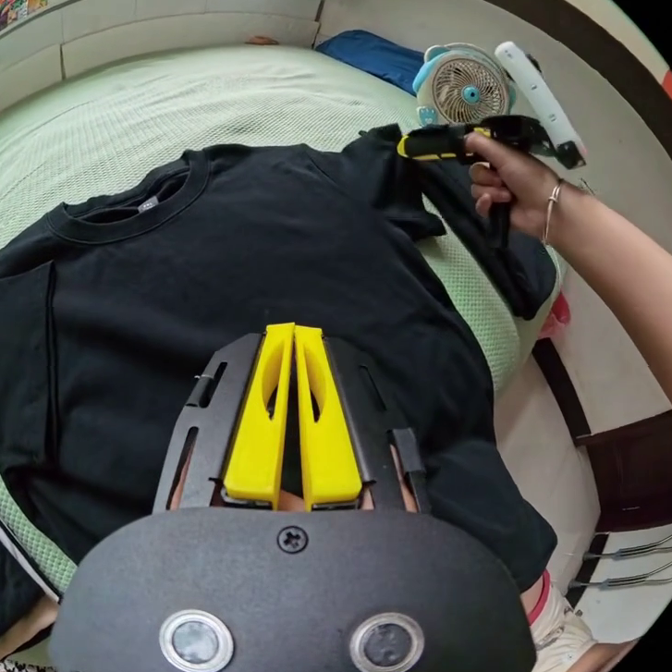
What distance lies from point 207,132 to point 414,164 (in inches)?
12.18

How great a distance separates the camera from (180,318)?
178 mm

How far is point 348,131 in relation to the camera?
0.38 meters

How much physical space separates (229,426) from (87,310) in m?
0.20

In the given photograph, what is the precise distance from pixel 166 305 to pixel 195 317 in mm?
28

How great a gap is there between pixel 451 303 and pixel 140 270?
31.3 centimetres

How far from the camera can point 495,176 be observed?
0.21 m

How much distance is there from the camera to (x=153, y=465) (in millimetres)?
135

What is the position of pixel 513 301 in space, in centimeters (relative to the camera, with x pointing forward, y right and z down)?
(31.2, 24.4, -4.7)

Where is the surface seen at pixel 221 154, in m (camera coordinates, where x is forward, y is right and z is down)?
(0.250, -0.131, -0.224)

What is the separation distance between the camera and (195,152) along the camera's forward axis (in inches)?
9.26

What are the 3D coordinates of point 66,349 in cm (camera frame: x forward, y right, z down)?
(12.9, -20.9, 1.0)

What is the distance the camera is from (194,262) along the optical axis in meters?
0.20

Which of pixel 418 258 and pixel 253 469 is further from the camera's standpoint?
pixel 418 258

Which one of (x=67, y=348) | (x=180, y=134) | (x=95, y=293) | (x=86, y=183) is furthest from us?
(x=180, y=134)

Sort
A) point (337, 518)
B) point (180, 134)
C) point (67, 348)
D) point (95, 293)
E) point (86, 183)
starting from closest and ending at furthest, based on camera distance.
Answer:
1. point (337, 518)
2. point (67, 348)
3. point (95, 293)
4. point (86, 183)
5. point (180, 134)

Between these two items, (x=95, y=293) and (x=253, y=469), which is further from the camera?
(x=95, y=293)

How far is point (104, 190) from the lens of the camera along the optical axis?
193 millimetres

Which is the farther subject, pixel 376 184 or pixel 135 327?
pixel 376 184

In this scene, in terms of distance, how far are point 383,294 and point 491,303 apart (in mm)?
168

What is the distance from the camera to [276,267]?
22.3 centimetres

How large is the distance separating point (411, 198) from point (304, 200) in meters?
0.15

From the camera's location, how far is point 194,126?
0.909 feet
